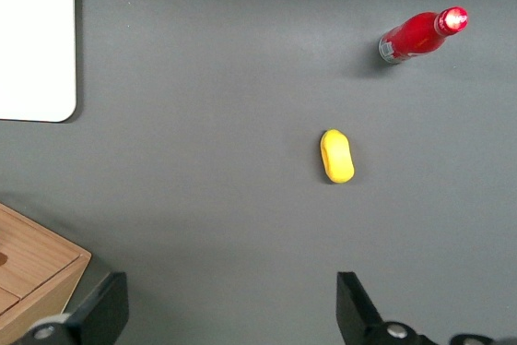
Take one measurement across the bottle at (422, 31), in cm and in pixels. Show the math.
Real size ≈ 5.0 cm
Opposite edges: (414, 15), (432, 51)
Apparent size = sqrt((432 - 414)^2 + (51 - 15)^2) = 40 px
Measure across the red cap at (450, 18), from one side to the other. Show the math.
Real size ≈ 2.7 cm
Opposite edges: (446, 9), (457, 32)
Apparent size = sqrt((457 - 446)^2 + (32 - 9)^2) = 25 px
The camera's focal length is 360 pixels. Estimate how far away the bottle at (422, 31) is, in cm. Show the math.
Distance from the camera = focal length * real size / apparent size = 360 * 5.0 / 40 = 45.0 cm
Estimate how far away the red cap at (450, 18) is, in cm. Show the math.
Distance from the camera = focal length * real size / apparent size = 360 * 2.7 / 25 = 38.9 cm
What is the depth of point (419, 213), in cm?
59.2
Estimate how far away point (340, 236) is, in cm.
60.0
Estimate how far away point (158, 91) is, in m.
0.57
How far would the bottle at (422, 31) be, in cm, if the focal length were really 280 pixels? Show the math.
Distance from the camera = focal length * real size / apparent size = 280 * 5.0 / 40 = 35.0 cm
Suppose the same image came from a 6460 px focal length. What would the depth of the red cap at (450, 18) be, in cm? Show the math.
Distance from the camera = focal length * real size / apparent size = 6460 * 2.7 / 25 = 697.7 cm
